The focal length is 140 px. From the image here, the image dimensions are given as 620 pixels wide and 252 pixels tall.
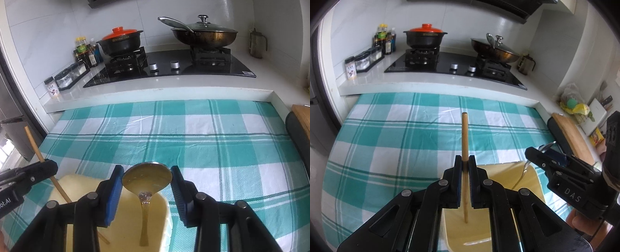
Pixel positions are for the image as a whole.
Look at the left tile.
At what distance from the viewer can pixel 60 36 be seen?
0.621 metres

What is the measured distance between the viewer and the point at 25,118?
0.583m

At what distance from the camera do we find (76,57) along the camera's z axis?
2.552 feet

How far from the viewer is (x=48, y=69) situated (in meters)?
0.582

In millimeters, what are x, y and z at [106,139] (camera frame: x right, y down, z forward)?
(-139, 38, 390)

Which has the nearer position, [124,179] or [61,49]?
[124,179]

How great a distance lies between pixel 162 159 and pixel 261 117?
33.5cm

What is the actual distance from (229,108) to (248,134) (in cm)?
10.9

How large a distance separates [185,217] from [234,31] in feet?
2.222

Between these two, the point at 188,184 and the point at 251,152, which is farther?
the point at 251,152

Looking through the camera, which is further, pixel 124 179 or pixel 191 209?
pixel 124 179

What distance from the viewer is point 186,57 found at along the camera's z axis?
0.658m

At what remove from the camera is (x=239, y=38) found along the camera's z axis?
0.692m

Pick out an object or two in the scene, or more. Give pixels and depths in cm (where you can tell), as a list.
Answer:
- black hob [171, 68]: 54.7 cm
- metal spoon [144, 221]
- red-lidded pot [120, 41]: 56.5 cm
- teal checked cloth [217, 138]: 32.9 cm
- lidded wok [206, 34]: 44.0 cm

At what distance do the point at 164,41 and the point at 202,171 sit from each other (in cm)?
86.4

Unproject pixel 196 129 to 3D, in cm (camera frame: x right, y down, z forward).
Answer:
(10.8, 0.9, 36.1)

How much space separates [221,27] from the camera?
45.9cm

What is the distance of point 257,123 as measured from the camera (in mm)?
336
